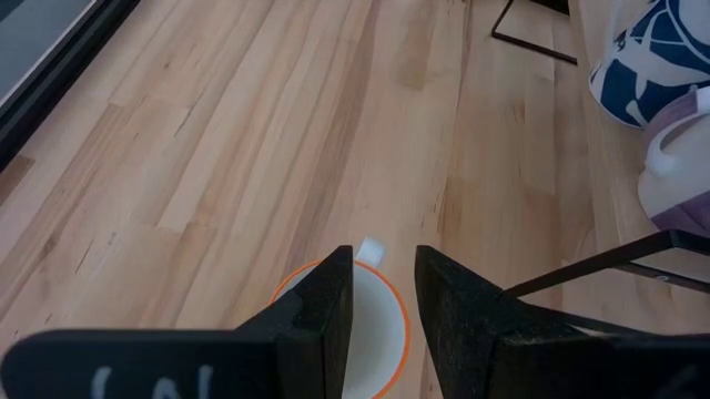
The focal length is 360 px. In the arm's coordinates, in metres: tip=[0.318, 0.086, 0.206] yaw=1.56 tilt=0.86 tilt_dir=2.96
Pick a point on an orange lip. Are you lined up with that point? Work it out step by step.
Orange lip: pixel (361, 265)
Going straight down, the gripper lands at: (322, 350)
Offset right in the image ≈ 0.013 m
Offset up in the image ≈ 0.038 m
Image right, in the arm's axes = (cos(yaw), sin(yaw)) = (cos(1.56), sin(1.56)) = (0.011, 1.000)
Image up, in the arm's axes = (-sin(yaw), cos(yaw)) = (-1.000, 0.011)
Move = offset right * image right + offset up * image up = 0.013 * (0.011, 1.000) + 0.038 * (-1.000, 0.011) = (-0.038, 0.013) m
New position = tip + move = (0.318, 0.086) + (-0.038, 0.013) = (0.280, 0.099) m
Length of the move = sqrt((-0.038)^2 + 0.013^2) = 0.040 m
Lined up (within 0.02 m)? 0.040 >= 0.02, so no
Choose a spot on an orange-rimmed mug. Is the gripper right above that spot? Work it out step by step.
Orange-rimmed mug: pixel (378, 349)
Going straight down, the gripper lands at: (322, 350)
Offset right in the image ≈ 0.024 m
Offset up in the image ≈ -0.010 m
Image right, in the arm's axes = (cos(yaw), sin(yaw)) = (cos(1.56), sin(1.56)) = (0.011, 1.000)
Image up, in the arm's axes = (-sin(yaw), cos(yaw)) = (-1.000, 0.011)
Move = offset right * image right + offset up * image up = 0.024 * (0.011, 1.000) + (-0.010) * (-1.000, 0.011) = (0.010, 0.024) m
New position = tip + move = (0.318, 0.086) + (0.010, 0.024) = (0.328, 0.110) m
Length of the move = sqrt(0.010^2 + 0.024^2) = 0.026 m
Lined up (within 0.02 m)? 0.026 >= 0.02, so no
